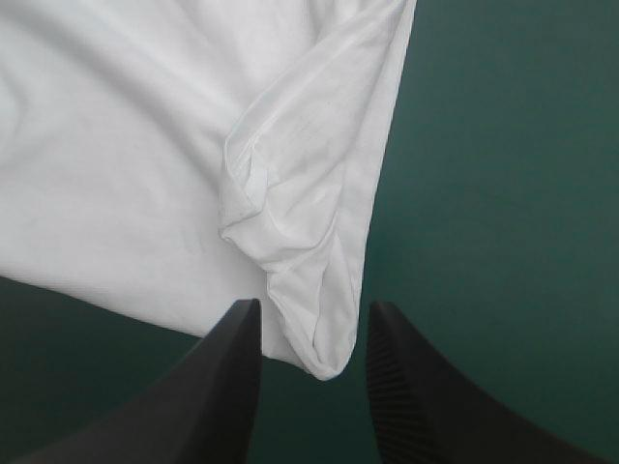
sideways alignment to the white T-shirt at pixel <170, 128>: Left by 8.3 cm
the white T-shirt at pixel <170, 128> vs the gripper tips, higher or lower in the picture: Higher
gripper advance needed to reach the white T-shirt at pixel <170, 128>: 17.8 cm
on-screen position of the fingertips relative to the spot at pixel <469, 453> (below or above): Above
